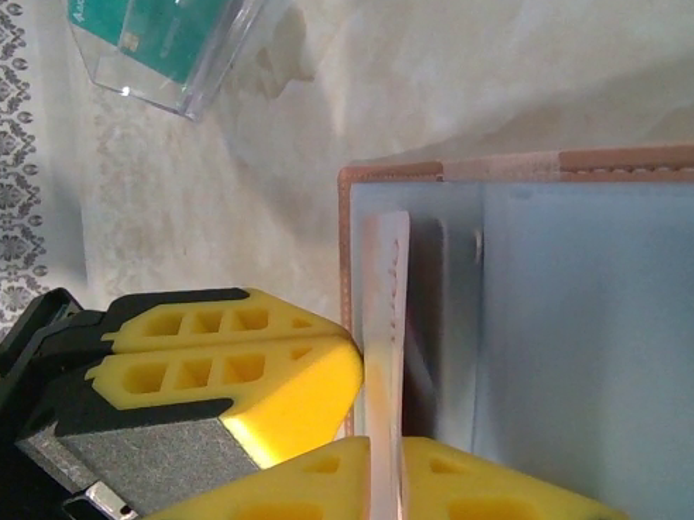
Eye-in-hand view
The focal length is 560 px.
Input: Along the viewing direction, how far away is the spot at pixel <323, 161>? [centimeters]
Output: 18 cm
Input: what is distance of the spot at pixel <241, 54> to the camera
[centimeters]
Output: 23 cm
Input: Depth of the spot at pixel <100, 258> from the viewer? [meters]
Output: 0.56 m
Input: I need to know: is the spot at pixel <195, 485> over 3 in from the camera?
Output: yes
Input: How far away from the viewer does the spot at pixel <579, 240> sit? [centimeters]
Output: 10 cm
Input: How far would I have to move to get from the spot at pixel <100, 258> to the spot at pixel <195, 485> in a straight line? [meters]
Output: 0.48 m
